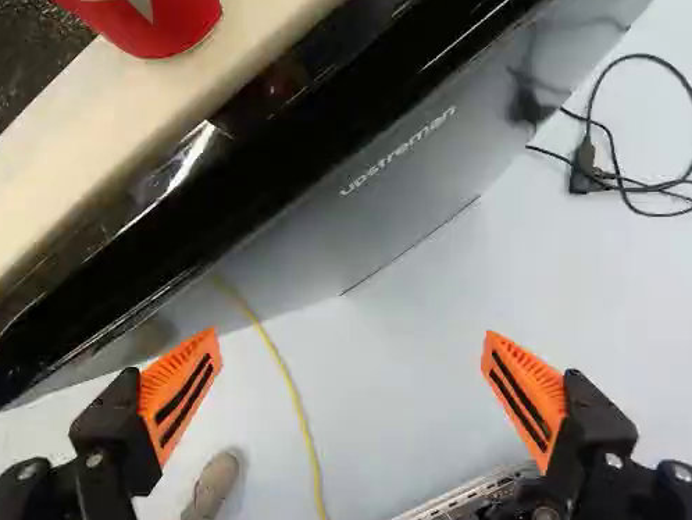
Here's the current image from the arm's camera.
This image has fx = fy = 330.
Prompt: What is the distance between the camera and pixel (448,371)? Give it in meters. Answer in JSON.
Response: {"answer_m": 0.860}

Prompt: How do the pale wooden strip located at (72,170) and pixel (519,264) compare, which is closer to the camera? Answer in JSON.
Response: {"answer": "pale wooden strip located at (72,170)"}

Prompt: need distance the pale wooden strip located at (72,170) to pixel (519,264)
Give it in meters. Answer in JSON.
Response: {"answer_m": 0.900}

